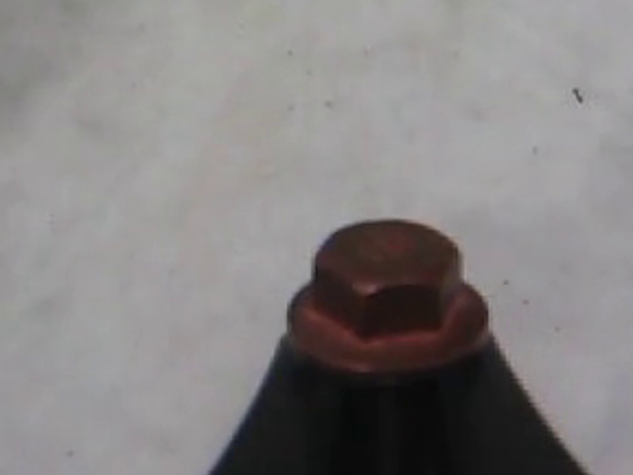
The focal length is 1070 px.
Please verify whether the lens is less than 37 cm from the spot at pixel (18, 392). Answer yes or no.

yes

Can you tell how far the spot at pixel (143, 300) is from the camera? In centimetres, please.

Roughly 21.8 cm from the viewpoint.

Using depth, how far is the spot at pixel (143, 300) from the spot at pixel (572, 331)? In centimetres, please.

Approximately 8.5 cm.

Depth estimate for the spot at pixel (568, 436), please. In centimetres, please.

Roughly 21.6 cm from the viewpoint.

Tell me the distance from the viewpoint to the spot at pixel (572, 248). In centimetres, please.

I'd say 20.9 cm.

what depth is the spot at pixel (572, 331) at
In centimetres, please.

Roughly 21.2 cm.

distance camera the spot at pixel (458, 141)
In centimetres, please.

20.8 cm from the camera.

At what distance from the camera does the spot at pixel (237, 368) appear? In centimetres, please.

Depth: 21.9 cm.

